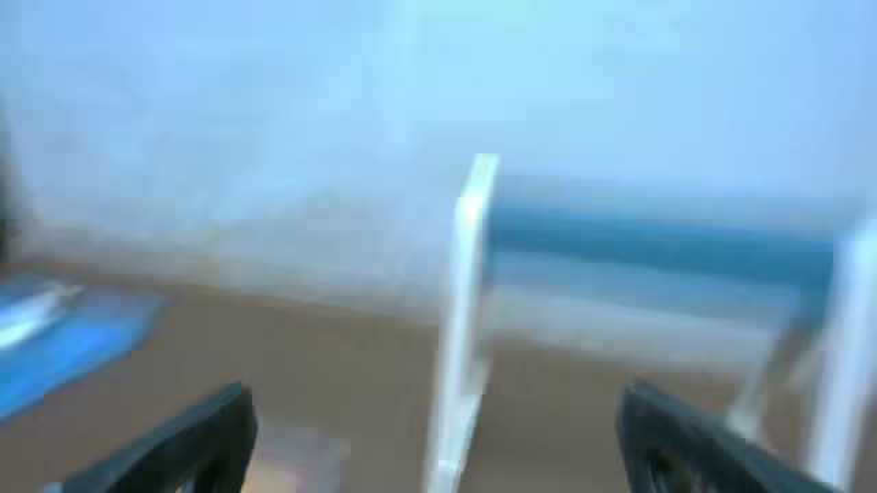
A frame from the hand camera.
- fingertips to the pipette stand located at (658, 254), forward component along the approach axis only?
- ~23.6 cm.
- What's the left-right separation from the fingertips to the pipette stand located at (658, 254)?
- Right: 16.9 cm.
